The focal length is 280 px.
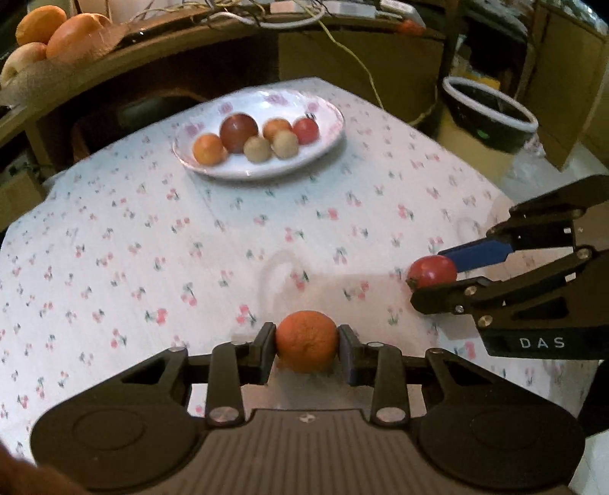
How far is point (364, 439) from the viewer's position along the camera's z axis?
50 mm

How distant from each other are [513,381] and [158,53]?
515 millimetres

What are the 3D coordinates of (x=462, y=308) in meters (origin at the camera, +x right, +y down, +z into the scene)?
(0.079, 0.023, 0.127)

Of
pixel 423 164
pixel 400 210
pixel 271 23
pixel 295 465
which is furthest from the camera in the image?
pixel 271 23

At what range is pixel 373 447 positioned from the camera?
0.154 feet

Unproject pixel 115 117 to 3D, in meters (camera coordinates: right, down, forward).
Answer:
(-0.330, -0.253, 0.358)

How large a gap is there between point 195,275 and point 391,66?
56.4 centimetres

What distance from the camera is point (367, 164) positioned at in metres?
0.274

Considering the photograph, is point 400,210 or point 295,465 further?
point 400,210

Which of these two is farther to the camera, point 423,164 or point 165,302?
point 423,164

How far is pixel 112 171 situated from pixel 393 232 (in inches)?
13.05

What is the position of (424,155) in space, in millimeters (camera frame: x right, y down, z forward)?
(134, -122, 286)

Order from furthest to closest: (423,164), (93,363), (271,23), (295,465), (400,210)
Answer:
(271,23) → (423,164) → (400,210) → (93,363) → (295,465)

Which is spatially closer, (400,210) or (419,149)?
(400,210)

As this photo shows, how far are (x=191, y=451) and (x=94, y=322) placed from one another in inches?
7.53

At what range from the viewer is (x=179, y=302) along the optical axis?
0.187 m

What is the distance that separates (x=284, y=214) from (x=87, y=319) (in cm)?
18.8

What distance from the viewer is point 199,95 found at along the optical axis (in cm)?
38.0

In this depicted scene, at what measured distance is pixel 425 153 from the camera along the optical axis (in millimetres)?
289

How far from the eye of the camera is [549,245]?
125 millimetres

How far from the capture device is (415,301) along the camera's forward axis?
16.7 centimetres

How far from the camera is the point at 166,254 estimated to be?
0.211 m

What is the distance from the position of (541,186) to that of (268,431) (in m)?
1.113
